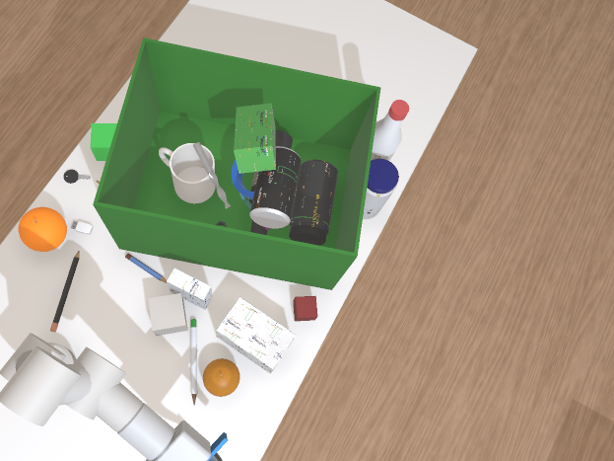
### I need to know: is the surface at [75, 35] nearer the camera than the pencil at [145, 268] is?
nope

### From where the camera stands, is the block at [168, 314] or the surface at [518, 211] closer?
the block at [168, 314]

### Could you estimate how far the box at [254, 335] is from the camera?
95.1 centimetres

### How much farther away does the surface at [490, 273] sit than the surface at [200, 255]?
97.3 centimetres

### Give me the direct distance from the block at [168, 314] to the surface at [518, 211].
148.9 centimetres

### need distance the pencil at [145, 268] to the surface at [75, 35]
139.4 centimetres

